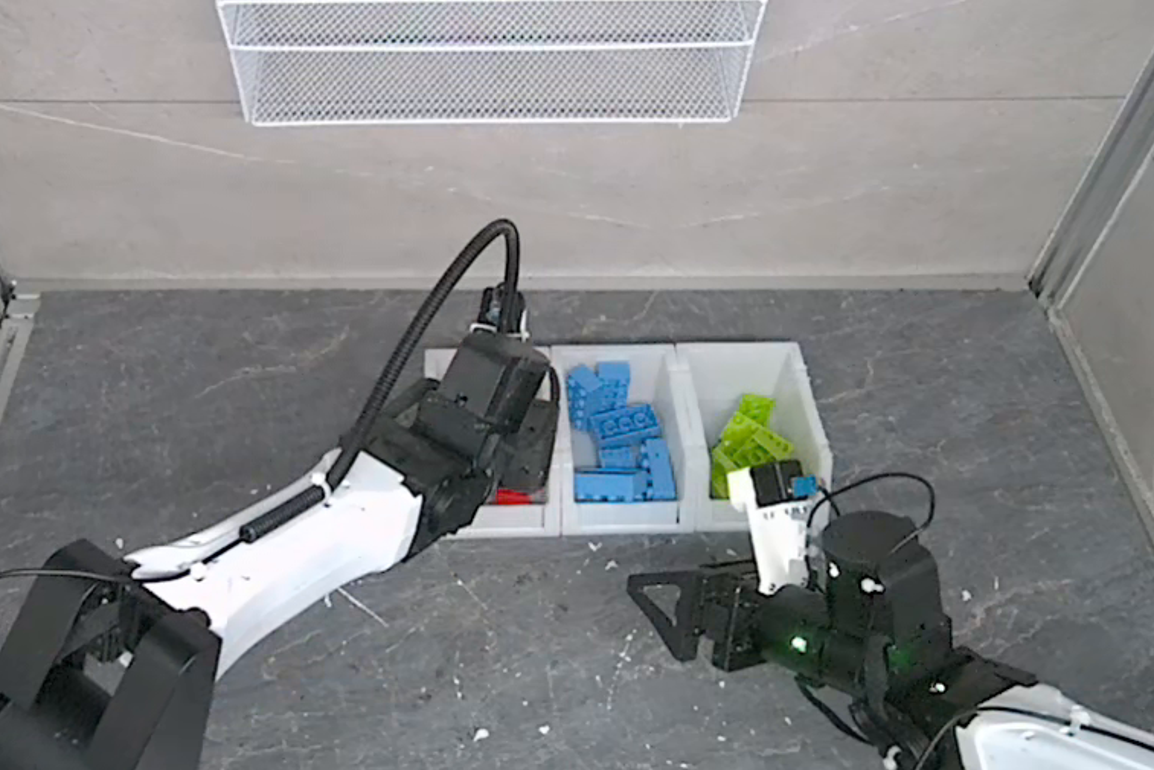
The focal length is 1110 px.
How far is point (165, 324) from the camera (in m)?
1.202
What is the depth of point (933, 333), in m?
1.199
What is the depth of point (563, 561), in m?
1.017
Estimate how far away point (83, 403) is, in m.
1.137
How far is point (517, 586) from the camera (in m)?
1.000
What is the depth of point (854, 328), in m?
1.206
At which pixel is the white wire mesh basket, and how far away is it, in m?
(674, 44), 0.896 m
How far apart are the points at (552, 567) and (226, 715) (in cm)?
31.1
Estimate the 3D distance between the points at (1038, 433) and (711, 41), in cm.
54.3
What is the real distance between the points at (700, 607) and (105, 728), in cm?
42.9
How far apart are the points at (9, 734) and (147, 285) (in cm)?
80.1
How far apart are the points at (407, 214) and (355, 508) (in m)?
0.634
